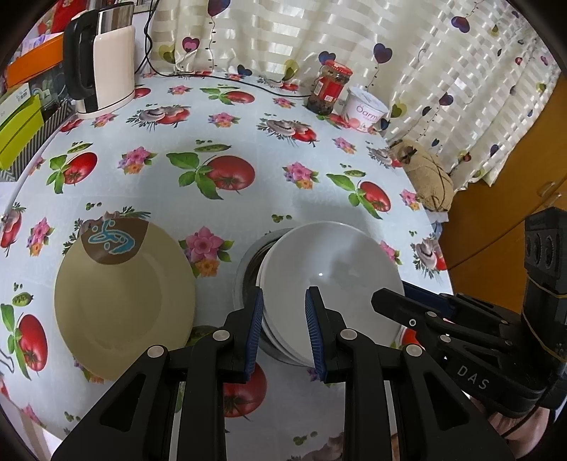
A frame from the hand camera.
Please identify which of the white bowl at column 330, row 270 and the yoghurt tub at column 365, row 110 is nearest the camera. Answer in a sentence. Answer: Between the white bowl at column 330, row 270 and the yoghurt tub at column 365, row 110, the one closer to the camera is the white bowl.
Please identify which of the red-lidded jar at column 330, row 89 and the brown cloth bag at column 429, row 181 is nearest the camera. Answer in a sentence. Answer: Between the red-lidded jar at column 330, row 89 and the brown cloth bag at column 429, row 181, the one closer to the camera is the red-lidded jar.
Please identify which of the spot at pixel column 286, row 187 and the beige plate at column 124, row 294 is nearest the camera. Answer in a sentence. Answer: Between the spot at pixel column 286, row 187 and the beige plate at column 124, row 294, the one closer to the camera is the beige plate at column 124, row 294.
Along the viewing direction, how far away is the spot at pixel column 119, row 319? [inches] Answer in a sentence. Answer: In camera coordinates, the spot at pixel column 119, row 319 has a depth of 5.6 inches.
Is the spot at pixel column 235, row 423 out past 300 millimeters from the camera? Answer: no
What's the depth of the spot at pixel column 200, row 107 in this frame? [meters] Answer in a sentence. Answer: From the viewpoint of this photo, the spot at pixel column 200, row 107 is 0.344 meters away.
